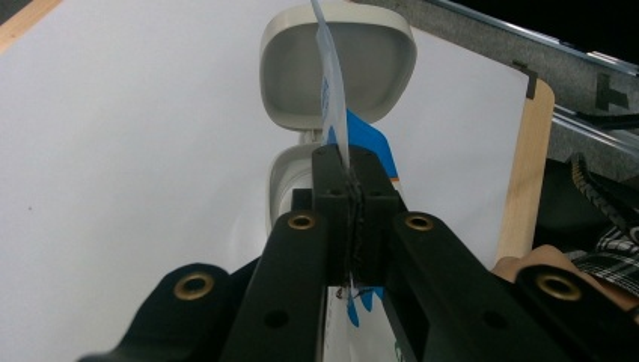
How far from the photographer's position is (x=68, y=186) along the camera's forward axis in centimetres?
27.2

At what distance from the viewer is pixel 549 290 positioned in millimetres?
61

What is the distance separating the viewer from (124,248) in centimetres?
25.8

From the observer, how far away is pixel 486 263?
288 mm

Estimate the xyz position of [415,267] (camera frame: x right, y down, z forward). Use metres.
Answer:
(0.019, 0.017, 0.066)

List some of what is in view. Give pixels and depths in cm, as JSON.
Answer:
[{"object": "off-white flip-lid container", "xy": [284, 184], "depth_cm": 19.8}]

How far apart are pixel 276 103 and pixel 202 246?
0.148 m

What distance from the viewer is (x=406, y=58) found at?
6.12 inches

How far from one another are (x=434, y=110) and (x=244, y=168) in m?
0.207

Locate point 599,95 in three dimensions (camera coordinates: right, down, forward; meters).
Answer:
(1.097, -0.335, 1.274)

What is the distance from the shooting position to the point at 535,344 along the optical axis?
1.86 inches

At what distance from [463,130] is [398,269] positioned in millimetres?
303

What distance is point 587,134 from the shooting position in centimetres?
116.6

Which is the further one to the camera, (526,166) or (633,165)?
(633,165)

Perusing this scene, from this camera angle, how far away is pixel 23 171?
27.2cm

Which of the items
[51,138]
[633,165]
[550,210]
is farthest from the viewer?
[633,165]

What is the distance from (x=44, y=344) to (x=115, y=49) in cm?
27.1

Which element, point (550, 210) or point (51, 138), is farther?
point (550, 210)
